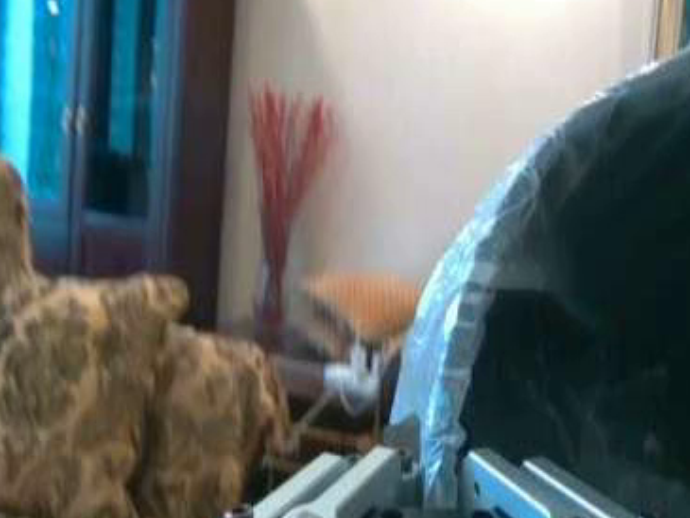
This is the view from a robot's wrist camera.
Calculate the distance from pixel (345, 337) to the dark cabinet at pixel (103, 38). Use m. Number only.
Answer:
1.44
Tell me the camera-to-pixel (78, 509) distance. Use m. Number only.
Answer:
1.14
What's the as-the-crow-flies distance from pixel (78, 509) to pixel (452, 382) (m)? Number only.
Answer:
1.15
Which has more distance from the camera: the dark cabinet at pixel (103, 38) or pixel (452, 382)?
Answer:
dark cabinet at pixel (103, 38)
